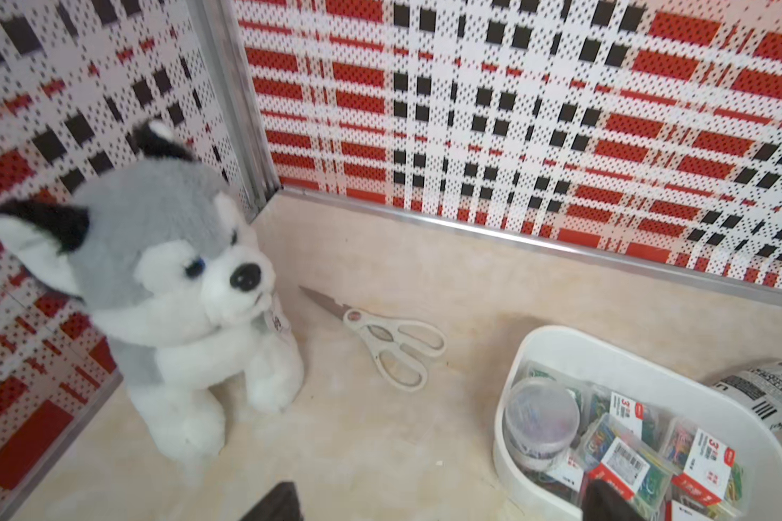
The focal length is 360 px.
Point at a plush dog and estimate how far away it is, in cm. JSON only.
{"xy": [171, 302], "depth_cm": 21.7}
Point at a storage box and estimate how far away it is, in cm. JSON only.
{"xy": [641, 367], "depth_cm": 37.2}
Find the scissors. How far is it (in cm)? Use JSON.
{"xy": [392, 340], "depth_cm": 41.4}
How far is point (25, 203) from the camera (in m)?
0.177
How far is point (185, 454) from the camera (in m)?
0.303
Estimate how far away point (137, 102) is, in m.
0.372
